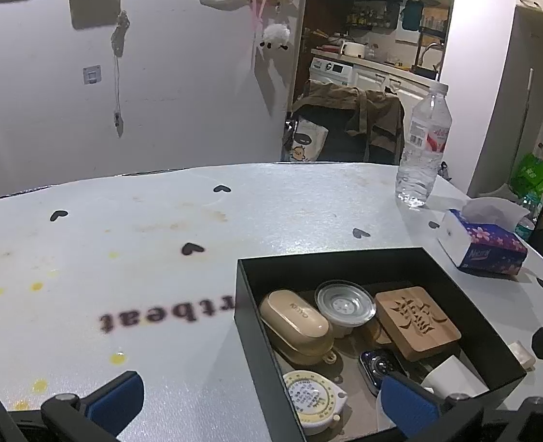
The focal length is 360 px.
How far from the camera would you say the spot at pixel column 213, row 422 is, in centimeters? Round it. About 23 centimeters from the camera.
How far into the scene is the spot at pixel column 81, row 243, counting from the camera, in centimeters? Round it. I'd estimate 41 centimeters.
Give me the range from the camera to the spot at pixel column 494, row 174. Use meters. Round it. 1.71 meters or so.
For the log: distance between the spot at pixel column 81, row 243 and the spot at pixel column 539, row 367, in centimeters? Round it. Approximately 58 centimeters.
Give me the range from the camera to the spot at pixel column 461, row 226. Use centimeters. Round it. I'd say 46 centimeters.
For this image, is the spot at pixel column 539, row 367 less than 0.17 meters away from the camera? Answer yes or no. no
